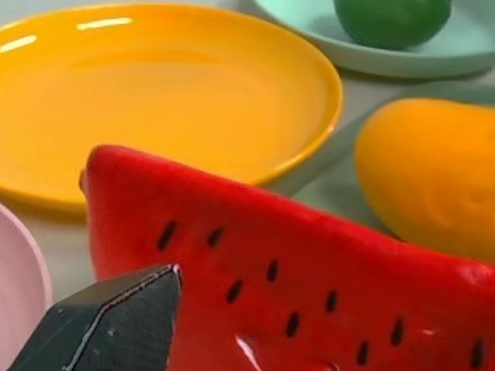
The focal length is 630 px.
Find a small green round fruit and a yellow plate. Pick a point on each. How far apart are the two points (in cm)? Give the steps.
Small green round fruit: pixel (393, 3), depth ≈ 36.7 cm
Yellow plate: pixel (223, 93), depth ≈ 34.2 cm
Gap in the image plane ≈ 11.1 cm
Depth gap = 36.7 − 34.2 = 2.5 cm
Total distance = √(gap in the image plane² + depth gap²) = √(11.1² + 2.5²) = 11.4 cm
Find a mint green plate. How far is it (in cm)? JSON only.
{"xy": [489, 24], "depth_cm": 43.3}
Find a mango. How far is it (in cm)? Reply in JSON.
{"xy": [483, 183], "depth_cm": 21.7}
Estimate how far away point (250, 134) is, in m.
0.31
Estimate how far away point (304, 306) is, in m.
0.14
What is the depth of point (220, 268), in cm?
14.6
